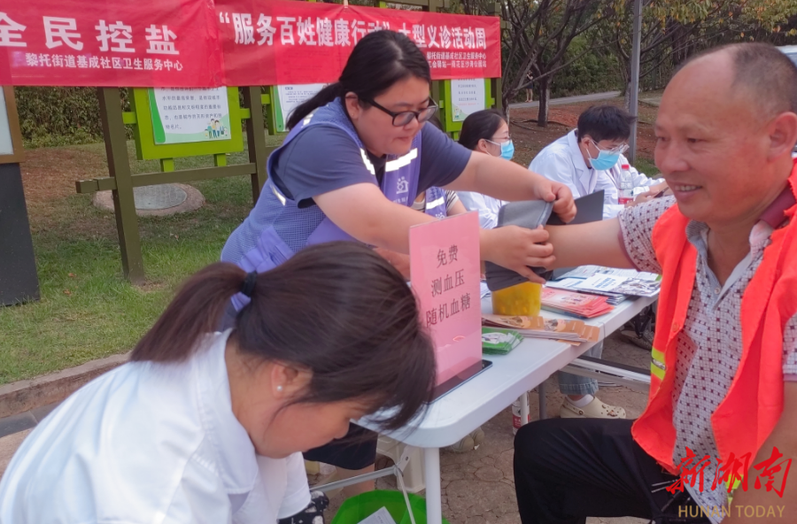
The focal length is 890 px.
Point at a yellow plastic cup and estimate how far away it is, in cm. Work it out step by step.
Location: (518, 300)
Edge pixels: (492, 304), (541, 296)
Size in pixels = √((541 − 492)² + (304 − 296)²) = 50 px
True size ≈ 11.1 cm
Depth = focal length × true size ÷ size in pixels = 890 × 11.1 ÷ 50 = 197.6 cm
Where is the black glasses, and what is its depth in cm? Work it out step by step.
Location: (407, 114)
Edge pixels: (362, 99), (433, 114)
Size in pixels = √((433 − 362)² + (114 − 99)²) = 73 px
True size ≈ 15.0 cm
Depth = focal length × true size ÷ size in pixels = 890 × 15.0 ÷ 73 = 182.9 cm
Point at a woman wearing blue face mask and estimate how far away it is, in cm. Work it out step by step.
Location: (491, 144)
Edge pixels: (483, 227), (487, 109)
Size in pixels = √((487 − 483)² + (227 − 109)²) = 118 px
True size ≈ 42.9 cm
Depth = focal length × true size ÷ size in pixels = 890 × 42.9 ÷ 118 = 323.6 cm
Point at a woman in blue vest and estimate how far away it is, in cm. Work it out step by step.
Location: (377, 176)
Edge pixels: (232, 233), (565, 187)
Size in pixels = √((565 − 232)² + (233 − 187)²) = 336 px
True size ≈ 69.2 cm
Depth = focal length × true size ÷ size in pixels = 890 × 69.2 ÷ 336 = 183.3 cm
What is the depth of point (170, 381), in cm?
129.7
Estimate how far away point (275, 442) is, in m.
1.33
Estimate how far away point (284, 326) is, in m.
1.27
